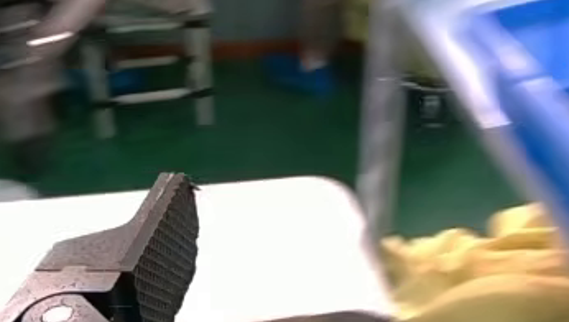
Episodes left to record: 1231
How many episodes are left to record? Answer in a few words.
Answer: 1231 episodes
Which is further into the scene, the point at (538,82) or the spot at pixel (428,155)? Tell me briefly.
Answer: That would be the spot at pixel (428,155).
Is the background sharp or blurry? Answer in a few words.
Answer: Blurry, as if from motion.
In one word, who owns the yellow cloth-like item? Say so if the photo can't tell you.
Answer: Unknown
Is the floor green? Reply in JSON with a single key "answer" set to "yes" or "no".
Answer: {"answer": "yes"}
